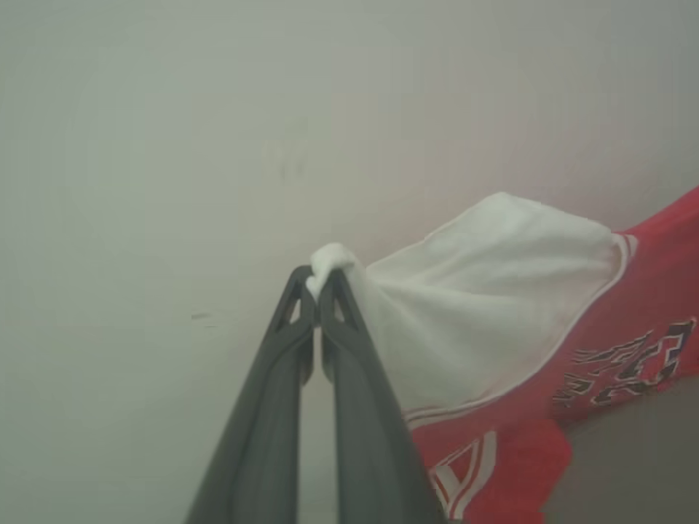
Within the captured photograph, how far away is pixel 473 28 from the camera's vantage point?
0.891 feet

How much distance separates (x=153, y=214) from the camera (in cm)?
26.4

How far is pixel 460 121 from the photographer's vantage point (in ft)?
0.964

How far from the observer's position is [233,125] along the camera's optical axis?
255 millimetres

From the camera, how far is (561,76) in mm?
301

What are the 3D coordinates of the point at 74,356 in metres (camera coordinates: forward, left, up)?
(0.289, 0.235, -0.082)

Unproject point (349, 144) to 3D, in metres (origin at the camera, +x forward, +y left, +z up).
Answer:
(0.280, 0.000, 0.093)

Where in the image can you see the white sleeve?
(491, 291)

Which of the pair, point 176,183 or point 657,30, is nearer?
point 176,183

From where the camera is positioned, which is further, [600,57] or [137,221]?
[600,57]

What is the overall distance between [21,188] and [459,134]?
33.9 cm

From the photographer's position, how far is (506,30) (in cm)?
27.7

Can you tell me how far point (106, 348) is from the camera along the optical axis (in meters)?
0.293

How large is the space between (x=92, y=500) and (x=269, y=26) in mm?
474

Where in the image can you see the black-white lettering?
[630,364]

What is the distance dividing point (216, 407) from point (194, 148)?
0.239 metres

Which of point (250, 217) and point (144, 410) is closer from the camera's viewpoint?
point (250, 217)

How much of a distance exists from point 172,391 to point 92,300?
10.9 centimetres

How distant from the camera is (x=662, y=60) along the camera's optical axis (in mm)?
317
